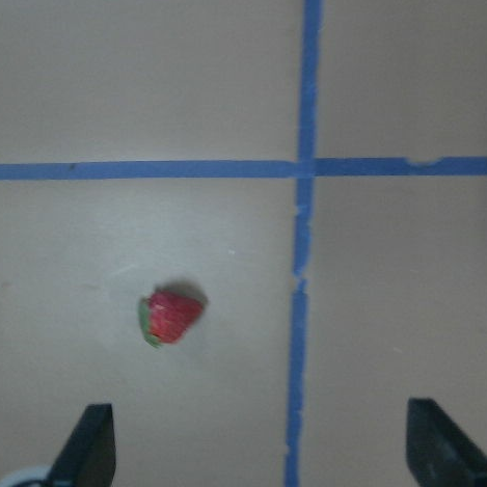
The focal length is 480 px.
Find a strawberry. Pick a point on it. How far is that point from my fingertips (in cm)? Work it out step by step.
Where the fingertips would meet: pixel (257, 413), depth: about 16.0 cm
Strawberry: pixel (167, 315), depth: about 27.8 cm
Forward = object depth - fingertip depth = 27.8 - 16.0 = 11.8 cm
Right of the fingertips: about -4.3 cm
Down from the fingertips: about -1.4 cm
Distance = sqrt(forward^2 + right^2 + down^2) = sqrt(11.8^2 + (-4.3)^2 + (-1.4)^2) = 12.6 cm
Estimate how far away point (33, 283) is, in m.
0.307
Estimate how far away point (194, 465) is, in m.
0.311
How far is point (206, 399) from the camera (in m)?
0.302
